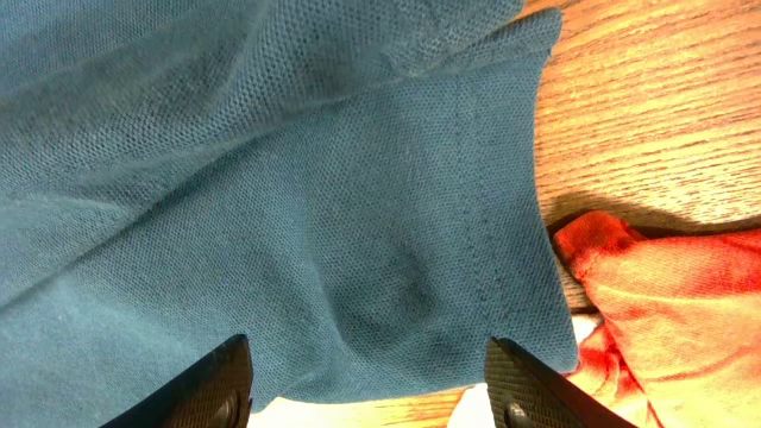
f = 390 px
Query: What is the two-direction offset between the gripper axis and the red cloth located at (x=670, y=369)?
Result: 9.0 cm to the right / 2.1 cm down
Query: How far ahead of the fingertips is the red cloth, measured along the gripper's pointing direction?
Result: 1.5 cm
